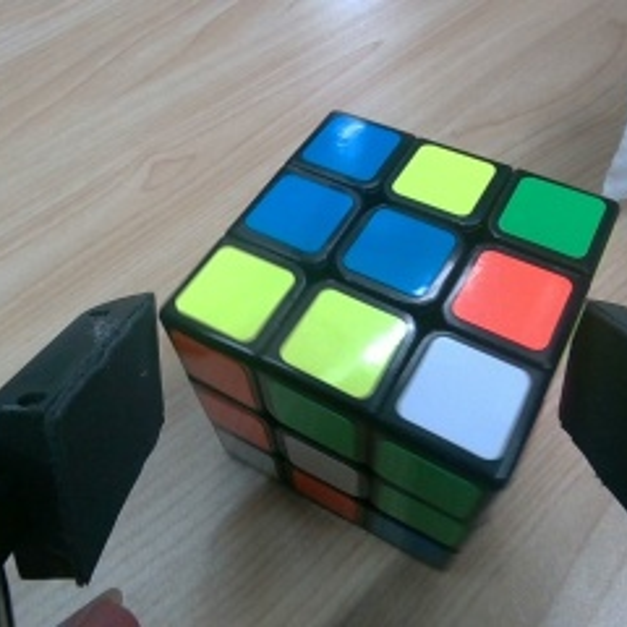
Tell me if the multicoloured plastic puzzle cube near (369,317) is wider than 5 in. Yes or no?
no

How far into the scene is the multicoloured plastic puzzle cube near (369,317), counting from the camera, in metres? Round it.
0.07 m

